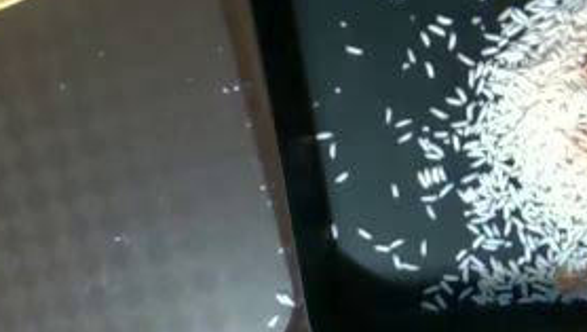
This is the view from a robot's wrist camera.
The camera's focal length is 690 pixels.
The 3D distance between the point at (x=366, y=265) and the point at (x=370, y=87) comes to 7.2 centimeters.
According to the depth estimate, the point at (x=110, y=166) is 29.9 centimeters from the camera.
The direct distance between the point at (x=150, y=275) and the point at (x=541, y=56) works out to 18.1 centimeters.
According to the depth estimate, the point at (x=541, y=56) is 26.7 centimeters from the camera.
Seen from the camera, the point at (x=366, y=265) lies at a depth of 29.0 centimeters.
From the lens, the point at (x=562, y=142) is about 27.1 centimeters away.
